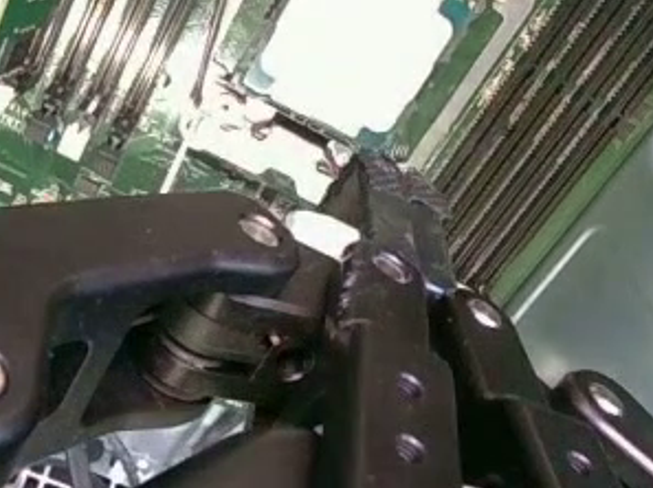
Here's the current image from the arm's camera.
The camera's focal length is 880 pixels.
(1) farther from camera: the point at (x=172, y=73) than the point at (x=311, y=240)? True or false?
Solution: True
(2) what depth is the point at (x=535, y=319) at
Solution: ~27.9 cm
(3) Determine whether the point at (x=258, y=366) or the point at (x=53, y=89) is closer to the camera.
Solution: The point at (x=258, y=366)
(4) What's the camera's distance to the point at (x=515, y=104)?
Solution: ~25.5 cm
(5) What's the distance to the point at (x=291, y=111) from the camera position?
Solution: ~25.5 cm
